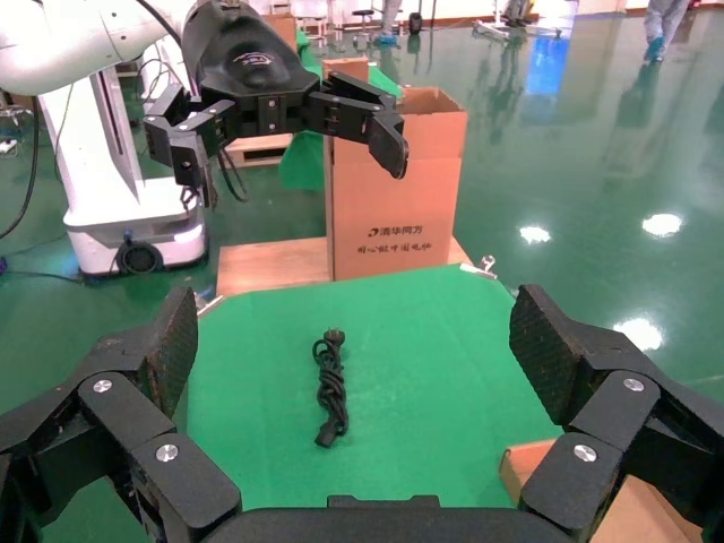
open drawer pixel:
not in the image
greater camera distance (the spot at pixel (258,365), the printed carton):
printed carton
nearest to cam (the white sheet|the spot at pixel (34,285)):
no white sheet in this image
